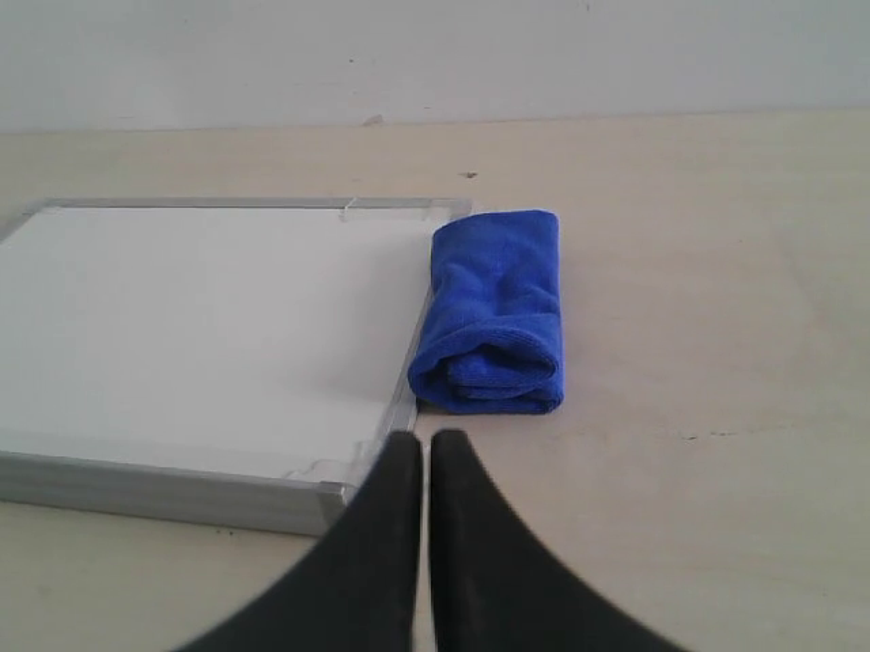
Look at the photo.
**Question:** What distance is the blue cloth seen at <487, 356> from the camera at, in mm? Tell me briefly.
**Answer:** Estimated at 349 mm.

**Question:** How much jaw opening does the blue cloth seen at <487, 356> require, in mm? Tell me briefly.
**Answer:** Close to 75 mm.

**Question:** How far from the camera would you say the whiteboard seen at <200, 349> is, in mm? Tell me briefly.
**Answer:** Roughly 424 mm.

